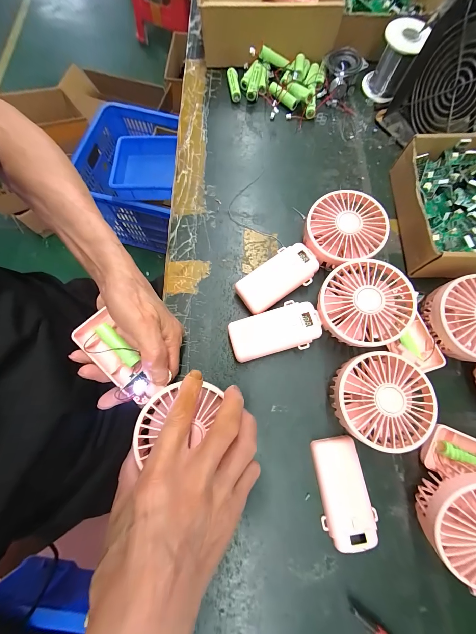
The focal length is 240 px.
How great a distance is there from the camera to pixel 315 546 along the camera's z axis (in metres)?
0.232

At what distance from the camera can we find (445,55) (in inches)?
11.11

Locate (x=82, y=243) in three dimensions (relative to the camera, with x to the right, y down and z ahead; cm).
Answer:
(-15.6, -7.4, 24.3)

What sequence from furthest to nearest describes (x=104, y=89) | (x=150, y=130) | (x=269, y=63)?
(x=104, y=89), (x=150, y=130), (x=269, y=63)

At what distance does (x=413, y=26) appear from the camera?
323 millimetres

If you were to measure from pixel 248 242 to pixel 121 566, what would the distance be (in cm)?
30.7

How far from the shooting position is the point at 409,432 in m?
0.218

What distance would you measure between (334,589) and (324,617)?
24 millimetres

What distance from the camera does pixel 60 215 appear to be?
243mm

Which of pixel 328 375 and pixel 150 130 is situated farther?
pixel 150 130

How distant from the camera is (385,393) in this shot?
225 mm

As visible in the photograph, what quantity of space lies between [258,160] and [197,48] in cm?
24.5

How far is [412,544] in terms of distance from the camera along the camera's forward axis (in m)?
0.230

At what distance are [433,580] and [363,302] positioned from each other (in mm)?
265

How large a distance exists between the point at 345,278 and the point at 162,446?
0.223m

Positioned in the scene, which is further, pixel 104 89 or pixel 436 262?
pixel 104 89

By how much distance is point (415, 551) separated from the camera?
0.229 meters

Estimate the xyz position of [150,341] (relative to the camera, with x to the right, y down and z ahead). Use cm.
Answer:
(-7.6, 2.1, 20.9)

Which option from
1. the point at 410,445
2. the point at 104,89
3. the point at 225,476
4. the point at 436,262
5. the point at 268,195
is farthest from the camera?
the point at 104,89

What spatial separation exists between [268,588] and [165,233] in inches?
36.56

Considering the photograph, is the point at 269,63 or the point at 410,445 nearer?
the point at 410,445

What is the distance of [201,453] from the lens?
0.547ft

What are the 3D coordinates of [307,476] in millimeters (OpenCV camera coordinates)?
(71, 163, 248)
